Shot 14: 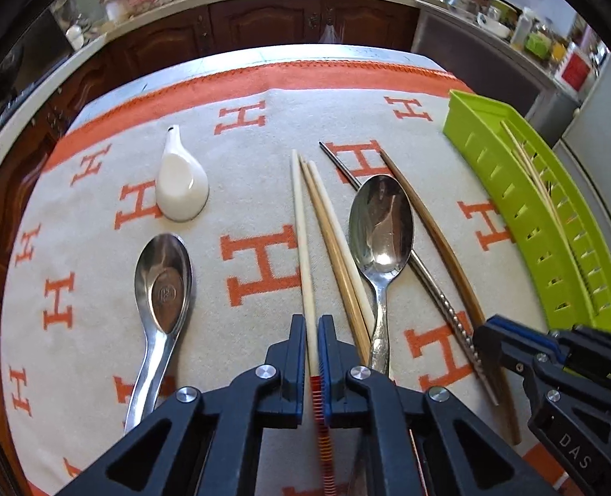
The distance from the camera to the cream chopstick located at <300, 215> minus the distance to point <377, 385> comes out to 87 millimetres.
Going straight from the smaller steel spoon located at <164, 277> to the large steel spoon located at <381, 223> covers 127 millimetres.
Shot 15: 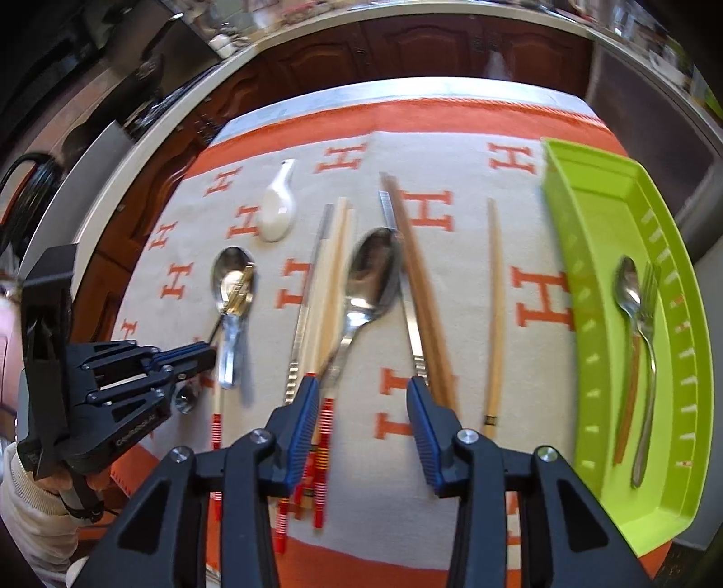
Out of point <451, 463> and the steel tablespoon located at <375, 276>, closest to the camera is point <451, 463>.
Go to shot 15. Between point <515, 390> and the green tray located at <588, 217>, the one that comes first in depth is point <515, 390>.
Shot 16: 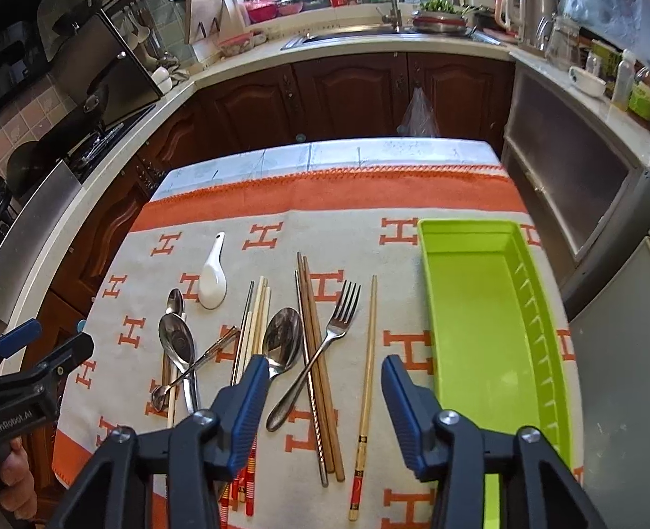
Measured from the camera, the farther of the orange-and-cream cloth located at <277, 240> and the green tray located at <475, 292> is the orange-and-cream cloth.
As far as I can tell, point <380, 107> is 878 millimetres from the camera.
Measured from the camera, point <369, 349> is 259 millimetres away.
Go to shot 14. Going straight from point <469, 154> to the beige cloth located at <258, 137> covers 190 millimetres.
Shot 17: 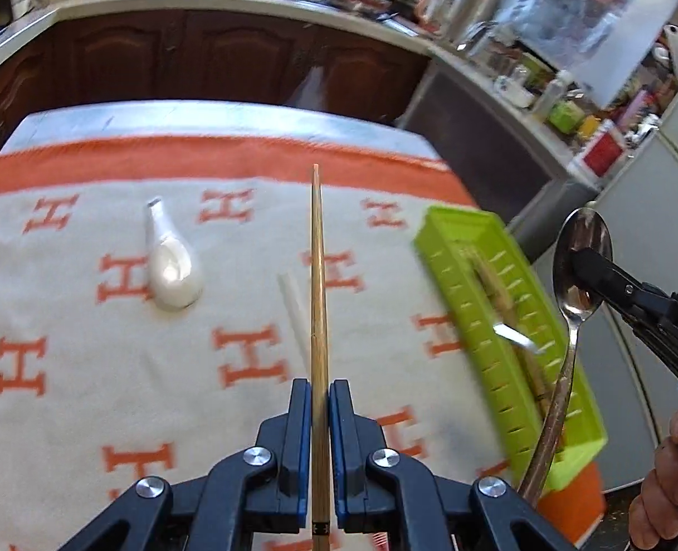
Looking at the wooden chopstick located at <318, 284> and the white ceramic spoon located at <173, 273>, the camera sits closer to the wooden chopstick.
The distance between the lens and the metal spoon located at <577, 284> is 156 millimetres.
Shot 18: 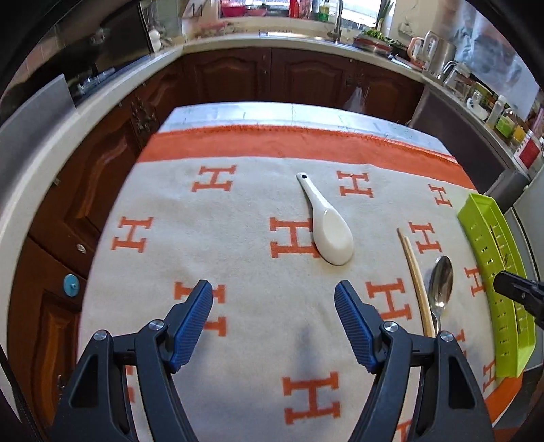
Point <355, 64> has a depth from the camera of 618 millimetres.
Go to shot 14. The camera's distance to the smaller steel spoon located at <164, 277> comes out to 128 millimetres.
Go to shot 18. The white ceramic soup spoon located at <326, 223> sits 193 millimetres from the camera.
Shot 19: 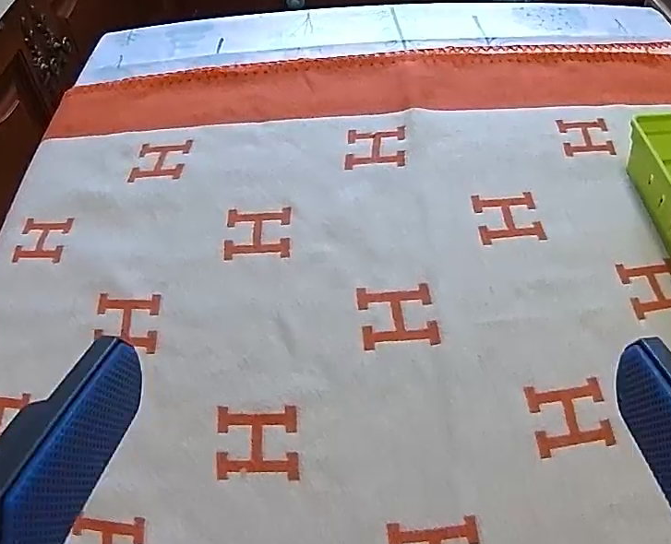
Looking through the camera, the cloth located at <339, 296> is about 357 millimetres away.
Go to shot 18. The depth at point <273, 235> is 201 millimetres.
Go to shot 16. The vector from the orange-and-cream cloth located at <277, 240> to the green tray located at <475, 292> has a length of 244 millimetres.
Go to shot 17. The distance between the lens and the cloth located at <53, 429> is 142 millimetres.
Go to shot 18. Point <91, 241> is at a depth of 279 millimetres.
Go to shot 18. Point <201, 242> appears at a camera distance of 193 millimetres.
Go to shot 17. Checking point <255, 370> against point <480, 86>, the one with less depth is point <255, 370>.
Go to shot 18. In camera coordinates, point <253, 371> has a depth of 136 millimetres.
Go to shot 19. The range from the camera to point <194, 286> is 370 millimetres.
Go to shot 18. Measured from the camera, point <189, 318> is 84 millimetres away.
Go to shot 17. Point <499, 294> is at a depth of 331 millimetres.
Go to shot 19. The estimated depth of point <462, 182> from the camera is 404 millimetres.
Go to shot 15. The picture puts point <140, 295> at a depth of 274 millimetres.
